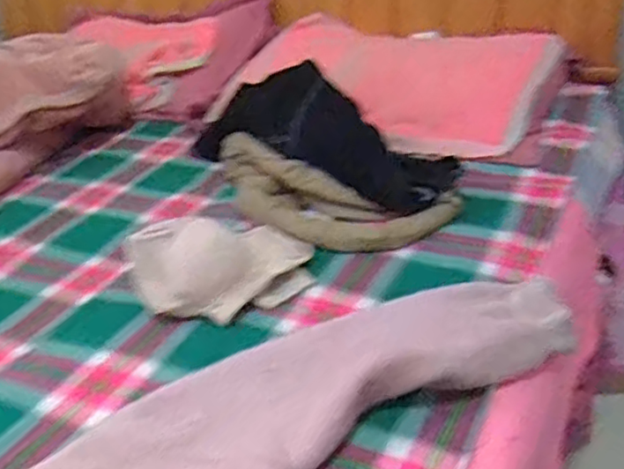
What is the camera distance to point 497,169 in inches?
40.02

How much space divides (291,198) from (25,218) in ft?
1.556

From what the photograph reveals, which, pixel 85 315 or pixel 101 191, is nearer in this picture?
pixel 85 315

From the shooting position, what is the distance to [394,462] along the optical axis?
580mm

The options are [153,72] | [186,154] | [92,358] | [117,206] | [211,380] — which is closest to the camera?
[211,380]

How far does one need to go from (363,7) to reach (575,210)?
3.259ft

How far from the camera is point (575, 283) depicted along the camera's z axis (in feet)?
3.647

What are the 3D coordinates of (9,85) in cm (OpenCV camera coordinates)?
(-57.2, -28.2, 119.8)

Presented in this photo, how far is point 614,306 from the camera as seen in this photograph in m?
1.156

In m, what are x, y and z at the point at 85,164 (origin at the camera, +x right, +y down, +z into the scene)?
(-0.453, -0.140, 1.268)

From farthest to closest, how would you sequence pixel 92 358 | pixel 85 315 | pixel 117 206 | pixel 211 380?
pixel 117 206 > pixel 85 315 > pixel 92 358 > pixel 211 380

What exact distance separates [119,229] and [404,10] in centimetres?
111.4

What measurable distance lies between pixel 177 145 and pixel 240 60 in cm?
43.6

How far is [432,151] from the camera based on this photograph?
1102 millimetres

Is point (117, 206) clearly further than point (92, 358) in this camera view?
Yes

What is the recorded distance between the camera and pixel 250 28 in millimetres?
1565

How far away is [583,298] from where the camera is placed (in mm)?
1123

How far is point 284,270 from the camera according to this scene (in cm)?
82.6

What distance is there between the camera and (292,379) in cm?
64.3

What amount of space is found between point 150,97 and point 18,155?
325mm

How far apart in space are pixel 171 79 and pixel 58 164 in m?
0.309

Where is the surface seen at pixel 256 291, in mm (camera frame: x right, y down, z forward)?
(-70, 72, 807)

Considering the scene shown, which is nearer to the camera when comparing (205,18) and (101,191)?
(101,191)
